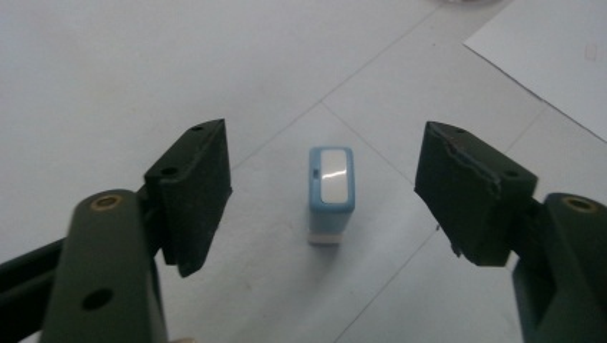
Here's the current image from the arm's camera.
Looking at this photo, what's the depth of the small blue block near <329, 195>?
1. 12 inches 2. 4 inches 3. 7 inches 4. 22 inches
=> 2. 4 inches
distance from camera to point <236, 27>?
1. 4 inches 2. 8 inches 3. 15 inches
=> 2. 8 inches
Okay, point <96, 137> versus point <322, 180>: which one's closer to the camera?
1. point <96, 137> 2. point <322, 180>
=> 2. point <322, 180>
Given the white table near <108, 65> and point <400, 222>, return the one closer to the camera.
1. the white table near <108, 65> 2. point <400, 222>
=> 2. point <400, 222>
